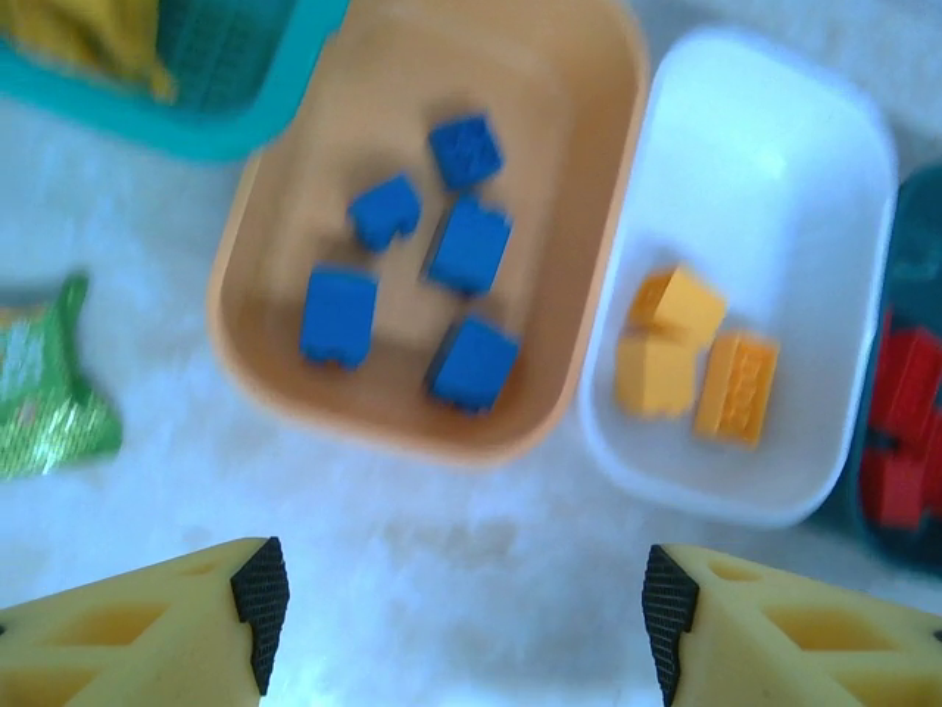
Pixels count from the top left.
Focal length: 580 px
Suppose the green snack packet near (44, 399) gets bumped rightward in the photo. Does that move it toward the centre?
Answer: Yes
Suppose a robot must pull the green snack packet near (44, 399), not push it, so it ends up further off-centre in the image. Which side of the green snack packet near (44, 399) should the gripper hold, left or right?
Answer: Left
